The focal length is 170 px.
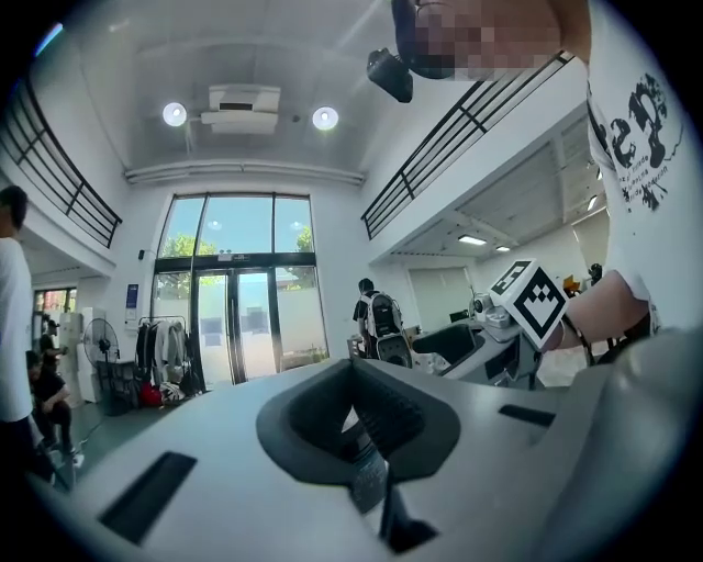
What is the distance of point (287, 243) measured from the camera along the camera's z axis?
4.330 m

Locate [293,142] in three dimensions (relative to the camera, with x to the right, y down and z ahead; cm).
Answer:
(-181.8, -436.4, 423.2)

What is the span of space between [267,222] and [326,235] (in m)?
1.742

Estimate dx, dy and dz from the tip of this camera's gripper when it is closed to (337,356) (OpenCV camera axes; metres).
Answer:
(-0.332, 1.823, 3.695)

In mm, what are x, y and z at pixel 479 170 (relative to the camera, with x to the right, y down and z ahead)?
(1990, -1688, 1918)

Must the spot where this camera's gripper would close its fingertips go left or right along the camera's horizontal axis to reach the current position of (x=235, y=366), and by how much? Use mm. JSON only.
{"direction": "left", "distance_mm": 2564}

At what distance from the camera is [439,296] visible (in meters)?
5.883

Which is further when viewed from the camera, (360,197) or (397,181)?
(360,197)

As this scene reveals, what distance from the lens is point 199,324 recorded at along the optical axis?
9.563ft

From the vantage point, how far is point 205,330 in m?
2.942

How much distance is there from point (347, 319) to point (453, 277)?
17.228 ft

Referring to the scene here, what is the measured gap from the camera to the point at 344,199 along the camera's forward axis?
5.145m

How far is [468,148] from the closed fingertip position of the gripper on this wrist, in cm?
352.3

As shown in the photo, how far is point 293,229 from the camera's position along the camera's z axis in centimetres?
452.4

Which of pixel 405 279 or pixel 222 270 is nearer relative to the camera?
pixel 222 270

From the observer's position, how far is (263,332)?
136.16 inches

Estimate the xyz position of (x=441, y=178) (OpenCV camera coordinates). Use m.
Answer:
(1.650, -1.856, 2.556)

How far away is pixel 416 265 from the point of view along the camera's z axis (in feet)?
18.774

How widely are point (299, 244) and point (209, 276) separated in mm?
2462

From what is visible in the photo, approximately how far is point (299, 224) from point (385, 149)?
3348 mm

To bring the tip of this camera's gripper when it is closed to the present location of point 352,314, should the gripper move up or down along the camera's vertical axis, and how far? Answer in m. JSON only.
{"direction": "down", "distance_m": 0.866}

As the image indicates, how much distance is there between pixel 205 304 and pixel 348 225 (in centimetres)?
437.5

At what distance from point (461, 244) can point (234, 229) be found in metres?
7.056

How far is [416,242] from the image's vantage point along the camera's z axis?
450.6 centimetres
